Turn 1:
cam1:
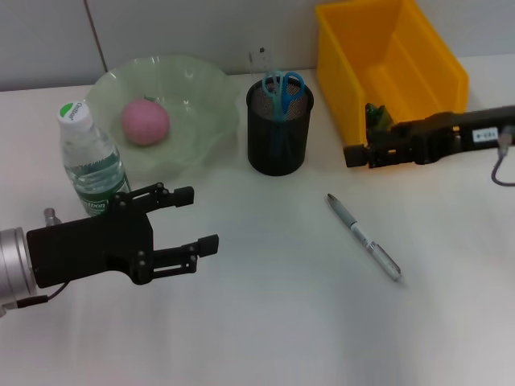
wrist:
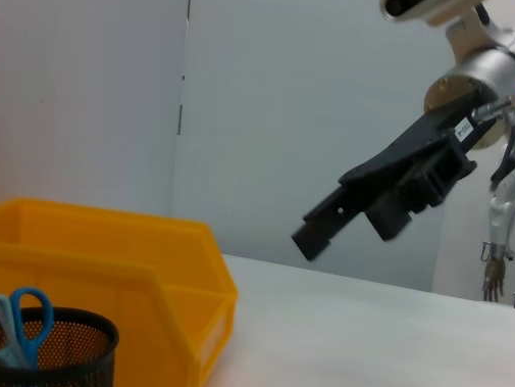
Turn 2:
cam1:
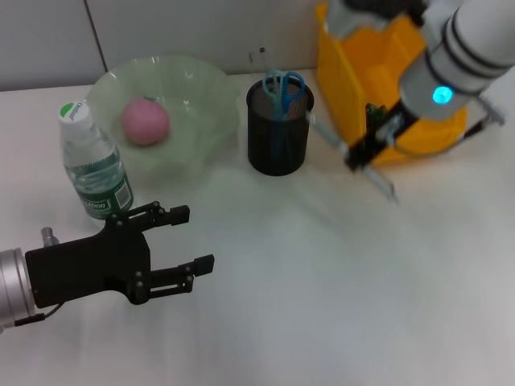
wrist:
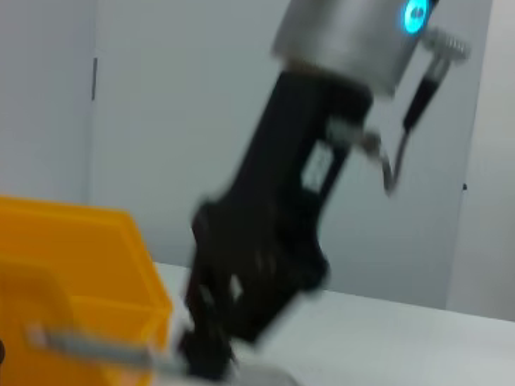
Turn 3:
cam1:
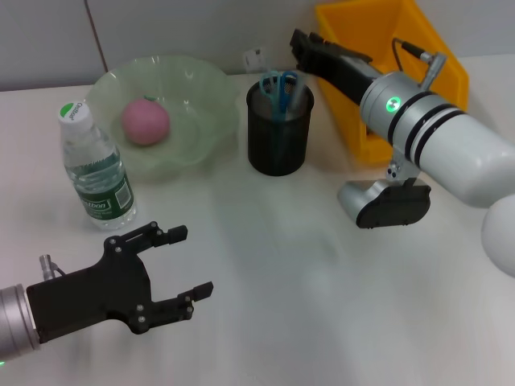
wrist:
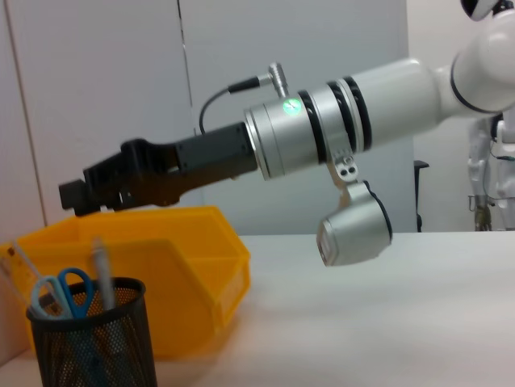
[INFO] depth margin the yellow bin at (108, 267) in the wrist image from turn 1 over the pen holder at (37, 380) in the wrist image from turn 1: 120 millimeters
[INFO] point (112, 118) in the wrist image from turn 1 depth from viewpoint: 721 millimeters
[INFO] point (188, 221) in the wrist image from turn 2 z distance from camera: 924 millimeters
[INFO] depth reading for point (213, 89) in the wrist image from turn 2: 896 millimeters
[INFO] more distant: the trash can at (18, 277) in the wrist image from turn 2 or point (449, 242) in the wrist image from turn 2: point (449, 242) in the wrist image from turn 2
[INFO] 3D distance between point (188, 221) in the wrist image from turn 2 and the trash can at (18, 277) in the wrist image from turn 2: 511 millimeters
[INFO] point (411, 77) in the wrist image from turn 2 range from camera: 893 millimeters
